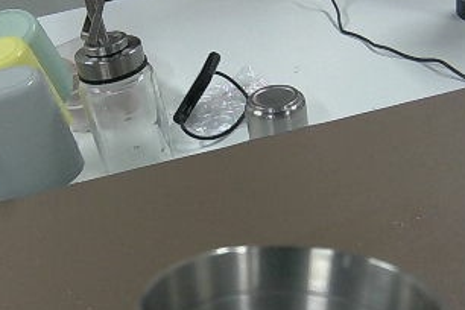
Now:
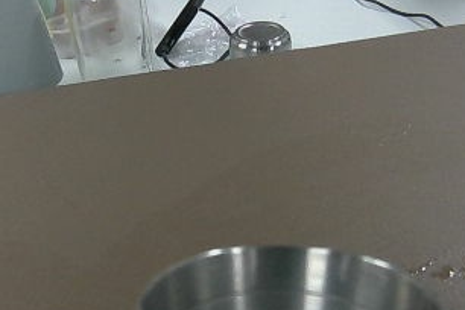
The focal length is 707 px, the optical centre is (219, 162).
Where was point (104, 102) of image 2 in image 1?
[124, 198]
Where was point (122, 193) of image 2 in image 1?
hidden
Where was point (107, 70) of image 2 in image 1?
[126, 158]
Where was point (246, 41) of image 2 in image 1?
[262, 108]
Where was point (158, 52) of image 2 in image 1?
[176, 120]
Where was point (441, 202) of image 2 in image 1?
[464, 295]
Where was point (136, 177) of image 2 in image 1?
hidden
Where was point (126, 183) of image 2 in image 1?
hidden
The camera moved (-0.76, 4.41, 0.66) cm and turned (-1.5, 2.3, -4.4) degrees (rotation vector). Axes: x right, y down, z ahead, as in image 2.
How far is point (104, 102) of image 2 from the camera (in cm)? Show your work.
Match in image 1: (124, 198)
Lens distortion: small
Without the rotation = (124, 198) rotated by (1.5, -2.3, 4.4) degrees = (93, 171)
Disparity in y = 171 − 102 = 69 px
Pixels from centre = 171 − 162 = 9 px
Depth = (focal length × move down − pixels from centre × move ahead) / disparity = (707 × 4.41 − 9 × 0.66) / 69 = (3117.87 − 5.94) / 69 = 3111.93 / 69 = 45.1 cm
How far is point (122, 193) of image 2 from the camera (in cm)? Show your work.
Match in image 1: hidden, so can't triangulate
Estimated depth ≈ 36.9 cm
